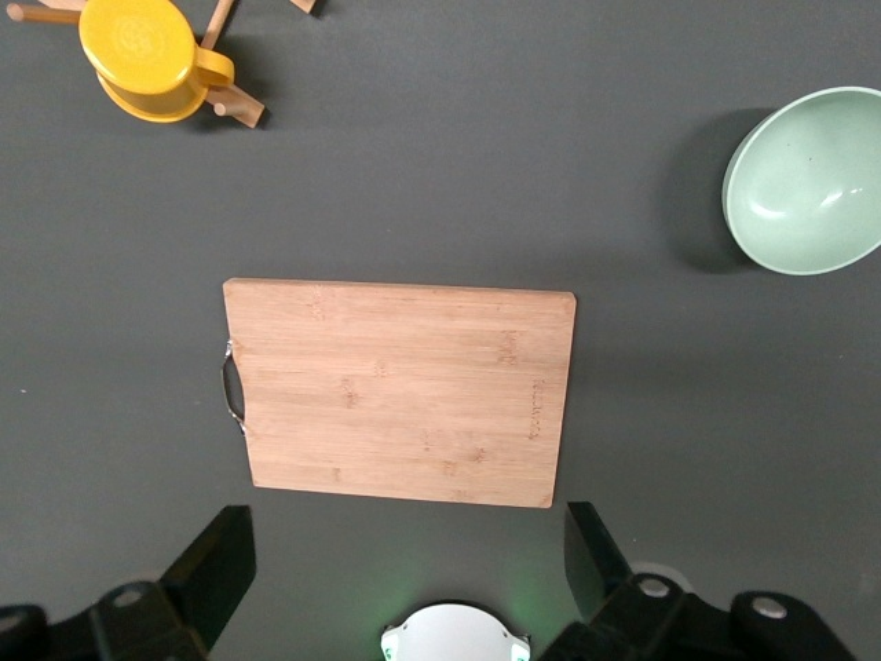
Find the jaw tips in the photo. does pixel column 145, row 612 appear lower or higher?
Pixel column 145, row 612 is lower in the photo.
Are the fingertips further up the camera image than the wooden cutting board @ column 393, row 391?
No.
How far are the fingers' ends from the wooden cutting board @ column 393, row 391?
The wooden cutting board @ column 393, row 391 is 37 cm away.
